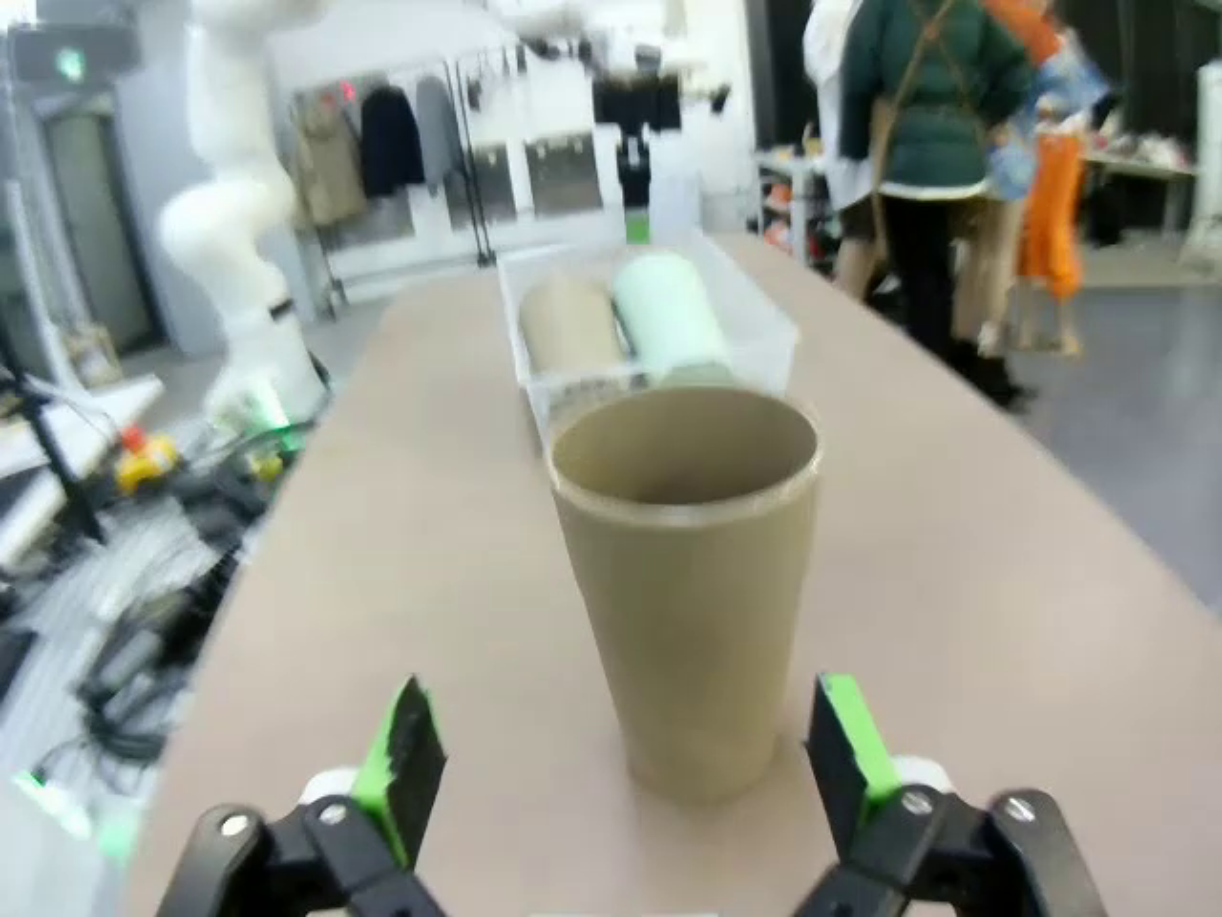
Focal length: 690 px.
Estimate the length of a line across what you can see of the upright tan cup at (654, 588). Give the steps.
Actual span ≈ 7.1 cm
Opposite edges: (574, 580), (798, 603)
Apparent span = √((798 - 574)² + (603 - 580)²) = 225 px
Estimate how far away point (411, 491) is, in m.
0.506
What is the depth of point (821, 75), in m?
1.879
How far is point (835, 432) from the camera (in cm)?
50.5
